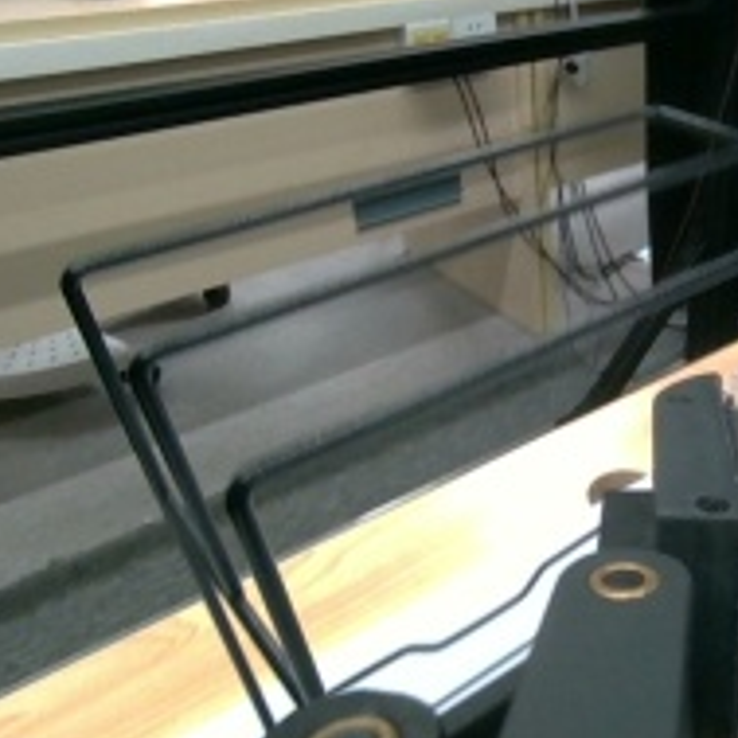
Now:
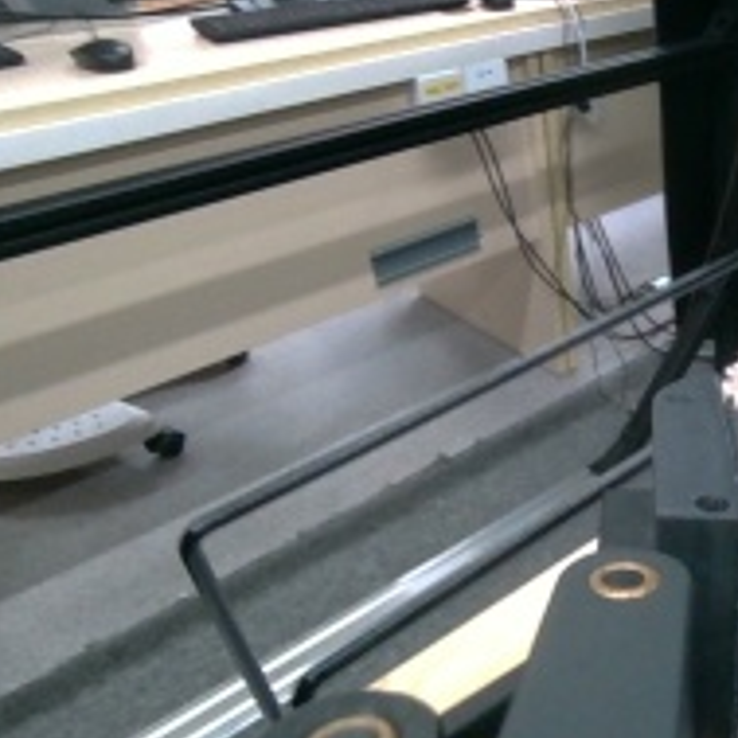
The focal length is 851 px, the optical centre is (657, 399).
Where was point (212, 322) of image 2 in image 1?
[191, 252]
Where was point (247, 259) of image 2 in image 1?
[229, 193]
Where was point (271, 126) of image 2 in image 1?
[258, 62]
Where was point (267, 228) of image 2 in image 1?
[250, 163]
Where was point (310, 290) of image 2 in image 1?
[290, 229]
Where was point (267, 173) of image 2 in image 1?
[247, 99]
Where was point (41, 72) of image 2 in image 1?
out of view
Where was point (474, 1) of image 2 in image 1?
out of view
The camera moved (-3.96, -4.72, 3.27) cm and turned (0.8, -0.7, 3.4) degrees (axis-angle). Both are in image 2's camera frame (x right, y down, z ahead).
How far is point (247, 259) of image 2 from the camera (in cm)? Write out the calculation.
In image 1: (229, 193)
Lens distortion: small
With the camera's turn undone = (229, 193) rotated by (-0.8, 0.7, -3.4) degrees = (232, 232)
Parallax in y = 232 - 259 = -27 px
Pixels from centre = 232 - 399 = -167 px
Depth = (focal length * move down - pixels from centre * move ahead) / parallax = (851 * (-4.72) - (-167) * 3.27) / (-27) = (-4016.72 - (-546.09)) / (-27) = -3470.63 / (-27) = 128.5 cm
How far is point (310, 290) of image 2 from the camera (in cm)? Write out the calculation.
In image 1: (290, 229)
Lens distortion: small
With the camera's turn undone = (290, 229) rotated by (-0.8, 0.7, -3.4) degrees = (294, 264)
Parallax in y = 264 - 290 = -26 px
Pixels from centre = 264 - 399 = -135 px
Depth = (focal length * move down - pixels from centre * move ahead) / parallax = (851 * (-4.72) - (-135) * 3.27) / (-26) = (-4016.72 - (-441.45)) / (-26) = -3575.27 / (-26) = 137.5 cm
